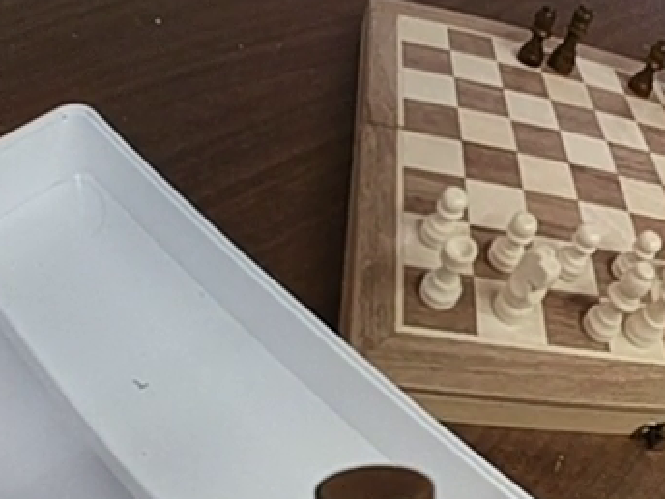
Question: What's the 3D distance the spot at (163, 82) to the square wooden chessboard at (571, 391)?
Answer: About 27.3 cm.

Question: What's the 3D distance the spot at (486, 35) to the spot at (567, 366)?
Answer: About 24.6 cm.

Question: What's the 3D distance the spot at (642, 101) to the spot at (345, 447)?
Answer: About 30.9 cm.

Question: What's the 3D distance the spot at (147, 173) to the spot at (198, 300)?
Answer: About 5.7 cm.

